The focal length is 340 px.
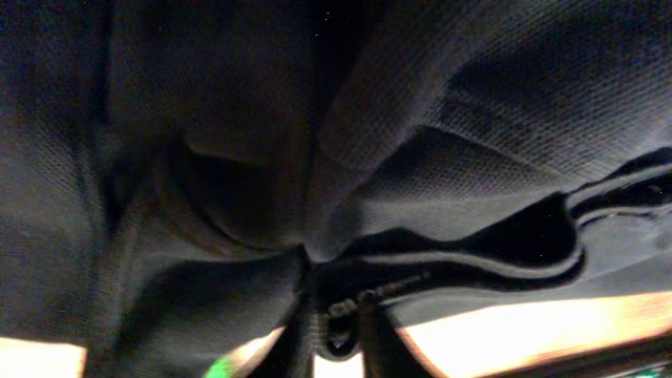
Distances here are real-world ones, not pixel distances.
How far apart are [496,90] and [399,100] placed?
19mm

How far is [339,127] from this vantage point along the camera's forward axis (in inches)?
2.81

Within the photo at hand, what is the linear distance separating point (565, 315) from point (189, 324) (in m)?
0.247

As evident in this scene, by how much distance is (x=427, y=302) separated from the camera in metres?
0.141

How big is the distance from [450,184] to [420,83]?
0.081ft

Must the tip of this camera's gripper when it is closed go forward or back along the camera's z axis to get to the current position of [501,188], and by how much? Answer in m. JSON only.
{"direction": "back", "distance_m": 0.020}

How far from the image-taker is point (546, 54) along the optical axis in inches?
2.41

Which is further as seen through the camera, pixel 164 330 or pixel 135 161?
pixel 164 330

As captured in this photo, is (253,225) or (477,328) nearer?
(253,225)

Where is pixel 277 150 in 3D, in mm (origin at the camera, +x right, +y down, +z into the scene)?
(-14, -9, 79)

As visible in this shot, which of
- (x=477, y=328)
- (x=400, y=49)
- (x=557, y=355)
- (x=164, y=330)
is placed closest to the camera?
(x=400, y=49)

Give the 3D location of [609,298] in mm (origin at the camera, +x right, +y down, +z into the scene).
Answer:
(192, 77, 239)

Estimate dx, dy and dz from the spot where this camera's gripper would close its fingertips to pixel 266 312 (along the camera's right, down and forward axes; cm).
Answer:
(-2.3, 0.6, 1.6)

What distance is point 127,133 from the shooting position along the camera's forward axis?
0.078 meters

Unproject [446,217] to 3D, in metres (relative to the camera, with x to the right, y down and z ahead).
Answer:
(0.030, 0.008, 0.096)

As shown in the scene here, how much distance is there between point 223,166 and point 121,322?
65mm

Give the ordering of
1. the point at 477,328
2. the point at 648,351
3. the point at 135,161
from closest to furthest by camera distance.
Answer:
the point at 135,161 → the point at 477,328 → the point at 648,351

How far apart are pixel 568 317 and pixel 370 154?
250 mm

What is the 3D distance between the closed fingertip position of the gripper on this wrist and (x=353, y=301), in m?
0.021

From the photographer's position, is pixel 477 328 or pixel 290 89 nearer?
pixel 290 89

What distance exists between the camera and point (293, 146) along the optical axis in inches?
3.03

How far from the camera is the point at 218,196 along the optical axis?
8.5 centimetres

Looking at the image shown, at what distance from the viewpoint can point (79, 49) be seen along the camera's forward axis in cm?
6.7

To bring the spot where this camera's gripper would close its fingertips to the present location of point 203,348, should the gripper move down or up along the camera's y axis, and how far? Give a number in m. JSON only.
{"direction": "down", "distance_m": 0.019}

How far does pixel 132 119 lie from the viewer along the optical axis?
3.01 inches

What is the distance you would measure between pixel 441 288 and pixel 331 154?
0.250 ft

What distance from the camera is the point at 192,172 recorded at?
0.083 metres
